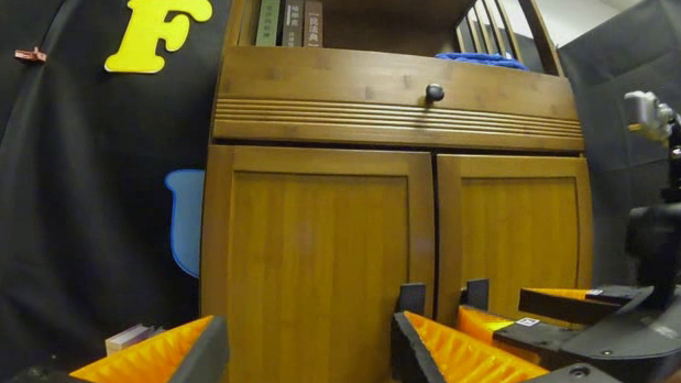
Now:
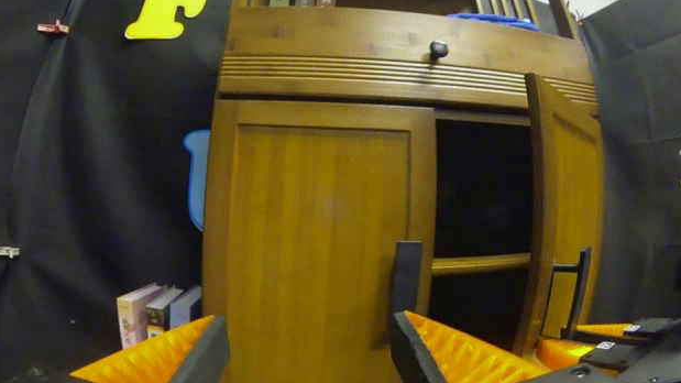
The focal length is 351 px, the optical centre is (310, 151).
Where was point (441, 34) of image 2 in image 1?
[435, 76]
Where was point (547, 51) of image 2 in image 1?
[535, 89]
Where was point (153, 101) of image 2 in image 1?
[133, 137]
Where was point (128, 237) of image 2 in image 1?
[109, 277]
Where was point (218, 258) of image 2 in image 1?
[216, 304]
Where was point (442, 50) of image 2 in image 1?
[438, 93]
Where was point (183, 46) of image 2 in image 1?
[163, 82]
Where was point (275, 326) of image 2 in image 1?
[278, 372]
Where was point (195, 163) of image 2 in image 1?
[178, 203]
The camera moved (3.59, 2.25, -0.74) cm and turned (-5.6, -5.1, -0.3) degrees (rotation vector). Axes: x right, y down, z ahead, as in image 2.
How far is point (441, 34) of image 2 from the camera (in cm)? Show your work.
Same point in image 1: (435, 76)
Lens distortion: too large to triangulate
Depth by eye: about 44.6 cm
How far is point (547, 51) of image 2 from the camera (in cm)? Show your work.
Same point in image 1: (535, 89)
Lens distortion: too large to triangulate
Depth by eye: about 43.4 cm
